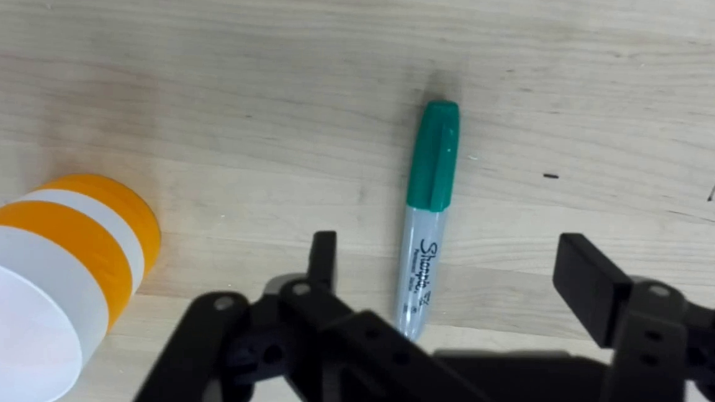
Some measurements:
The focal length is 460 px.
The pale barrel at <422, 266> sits 242 millimeters from the camera.
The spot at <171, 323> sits 271 millimeters from the camera.
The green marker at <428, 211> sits 227 millimeters from the camera.
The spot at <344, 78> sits 212 millimeters from the camera.
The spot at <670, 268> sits 255 millimeters from the camera.
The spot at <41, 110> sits 218 millimeters from the camera.
